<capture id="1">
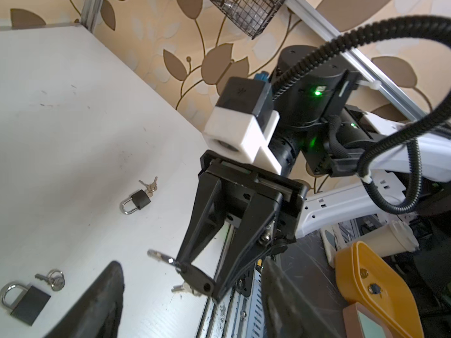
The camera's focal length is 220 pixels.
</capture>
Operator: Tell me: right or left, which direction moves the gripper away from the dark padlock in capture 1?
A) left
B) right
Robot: B)
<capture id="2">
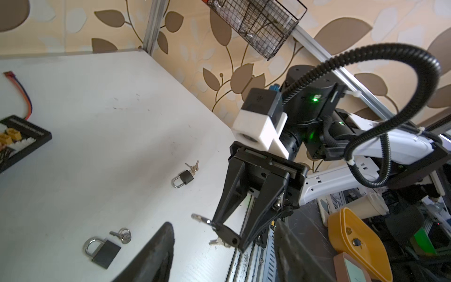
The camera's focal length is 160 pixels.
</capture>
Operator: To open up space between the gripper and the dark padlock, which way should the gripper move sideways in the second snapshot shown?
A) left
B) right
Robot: B)
